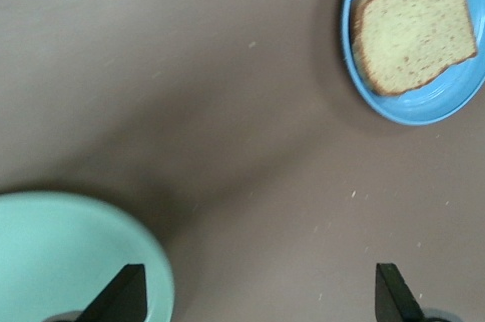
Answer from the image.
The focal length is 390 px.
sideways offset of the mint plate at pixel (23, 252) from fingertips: Left: 18.6cm
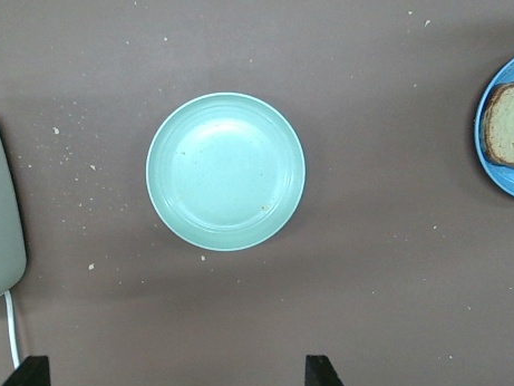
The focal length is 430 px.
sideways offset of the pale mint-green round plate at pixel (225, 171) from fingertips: Right: 3.4cm
